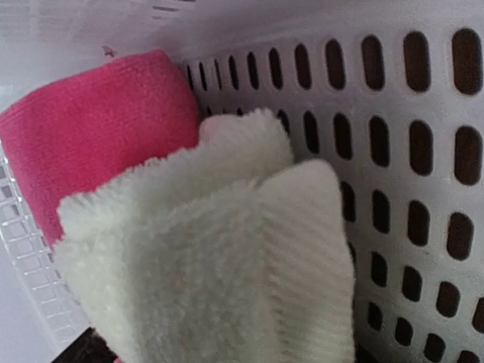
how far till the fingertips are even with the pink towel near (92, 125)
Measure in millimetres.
17 millimetres
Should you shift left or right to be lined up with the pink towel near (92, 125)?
left
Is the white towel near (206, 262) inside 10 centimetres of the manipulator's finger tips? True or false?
true
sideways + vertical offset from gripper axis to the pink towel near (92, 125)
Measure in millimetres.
left 32 millimetres and up 62 millimetres
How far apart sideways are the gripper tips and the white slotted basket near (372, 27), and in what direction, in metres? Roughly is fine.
right 0.03 metres
